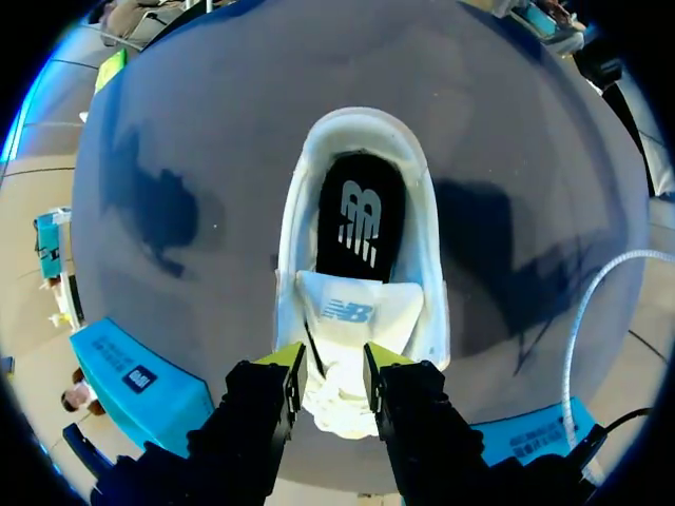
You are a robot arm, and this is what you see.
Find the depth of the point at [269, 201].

Around 0.203 metres.

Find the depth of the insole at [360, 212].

Around 0.152 metres.

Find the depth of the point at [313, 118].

Around 0.181 metres.

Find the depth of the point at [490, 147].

Around 0.162 metres.

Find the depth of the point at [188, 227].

Around 0.221 metres.

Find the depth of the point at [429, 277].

Around 0.110 metres.

